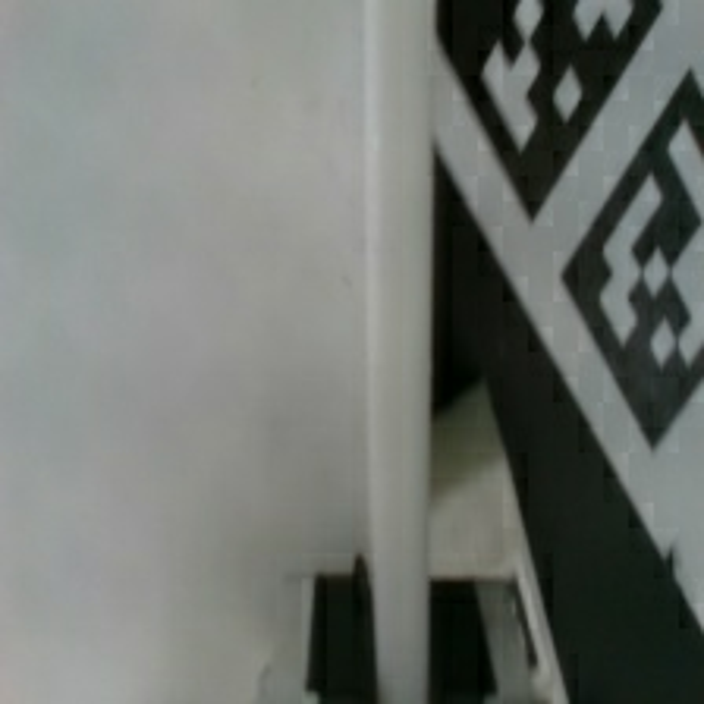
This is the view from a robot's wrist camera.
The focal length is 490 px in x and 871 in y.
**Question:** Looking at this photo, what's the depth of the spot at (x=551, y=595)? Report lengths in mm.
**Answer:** Roughly 184 mm.

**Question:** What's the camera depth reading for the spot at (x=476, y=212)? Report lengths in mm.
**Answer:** Estimated at 160 mm.

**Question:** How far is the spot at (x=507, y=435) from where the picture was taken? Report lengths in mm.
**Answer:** I'd estimate 173 mm.

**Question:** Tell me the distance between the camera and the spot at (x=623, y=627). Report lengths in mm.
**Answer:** Around 185 mm.

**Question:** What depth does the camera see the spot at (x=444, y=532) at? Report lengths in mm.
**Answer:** Somewhere near 149 mm.

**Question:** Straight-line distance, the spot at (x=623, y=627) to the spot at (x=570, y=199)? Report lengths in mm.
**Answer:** Around 94 mm.

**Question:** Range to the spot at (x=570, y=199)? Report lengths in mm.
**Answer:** It's 158 mm away.

